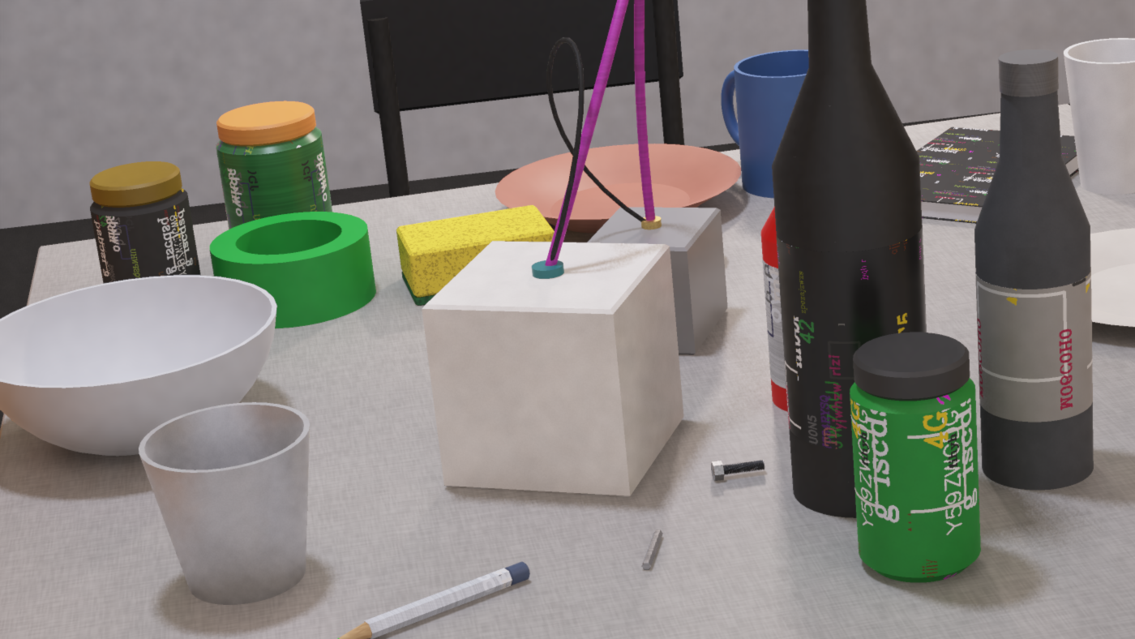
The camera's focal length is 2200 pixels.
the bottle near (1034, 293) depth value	1.14 metres
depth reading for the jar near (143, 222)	1.52 metres
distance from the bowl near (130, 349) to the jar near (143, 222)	0.11 metres
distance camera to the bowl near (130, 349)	1.44 metres
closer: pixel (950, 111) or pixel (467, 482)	pixel (467, 482)
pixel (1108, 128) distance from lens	1.61 metres
